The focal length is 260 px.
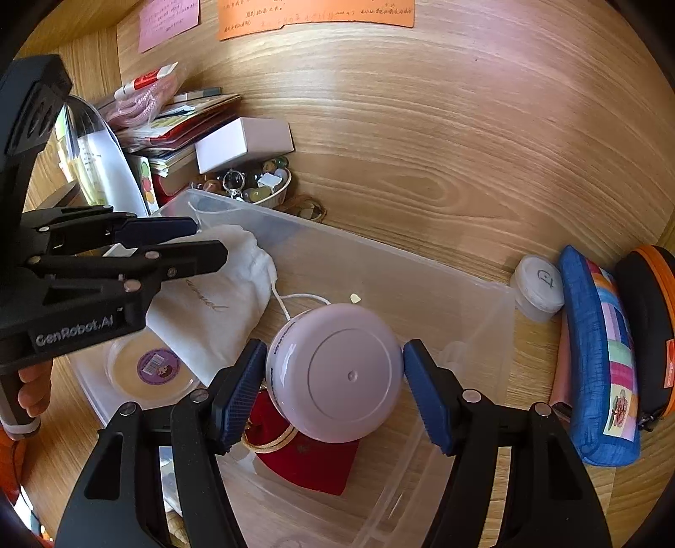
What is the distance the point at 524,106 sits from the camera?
13.1cm

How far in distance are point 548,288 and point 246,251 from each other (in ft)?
0.877

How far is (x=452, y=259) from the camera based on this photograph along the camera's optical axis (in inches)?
9.84

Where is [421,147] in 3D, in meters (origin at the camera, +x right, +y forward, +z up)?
(0.078, 0.201, 0.118)

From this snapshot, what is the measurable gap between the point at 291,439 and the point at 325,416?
36 millimetres

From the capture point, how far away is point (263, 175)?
0.764 ft

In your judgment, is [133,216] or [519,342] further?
[519,342]

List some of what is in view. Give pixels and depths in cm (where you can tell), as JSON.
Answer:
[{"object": "cord", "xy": [297, 295]}, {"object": "red pouch", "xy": [308, 464], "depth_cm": 11.2}, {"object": "round lilac case", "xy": [338, 375], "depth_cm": 9.9}]

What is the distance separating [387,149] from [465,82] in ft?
0.326

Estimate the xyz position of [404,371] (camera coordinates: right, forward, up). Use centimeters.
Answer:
(3.4, 11.5, -4.3)

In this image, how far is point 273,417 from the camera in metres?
0.120

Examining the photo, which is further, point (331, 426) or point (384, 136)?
point (384, 136)

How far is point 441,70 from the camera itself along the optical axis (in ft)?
0.474

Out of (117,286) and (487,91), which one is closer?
(117,286)

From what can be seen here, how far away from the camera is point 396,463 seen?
12.7 cm

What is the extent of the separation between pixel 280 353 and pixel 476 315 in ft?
0.374

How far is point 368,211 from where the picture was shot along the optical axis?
0.886ft

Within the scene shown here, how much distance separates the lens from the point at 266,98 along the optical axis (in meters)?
0.220
